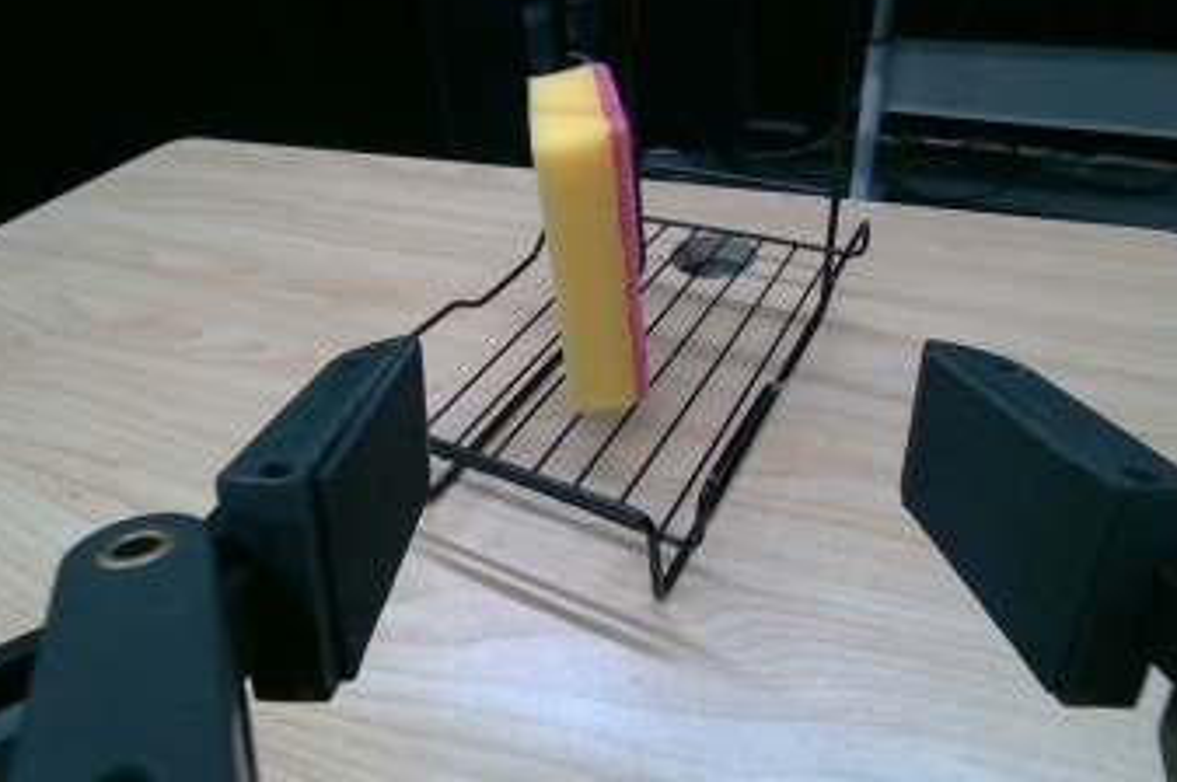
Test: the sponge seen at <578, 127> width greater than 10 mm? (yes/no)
Yes.
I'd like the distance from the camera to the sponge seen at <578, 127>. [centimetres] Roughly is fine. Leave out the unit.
24
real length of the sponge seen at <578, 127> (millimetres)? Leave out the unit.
123
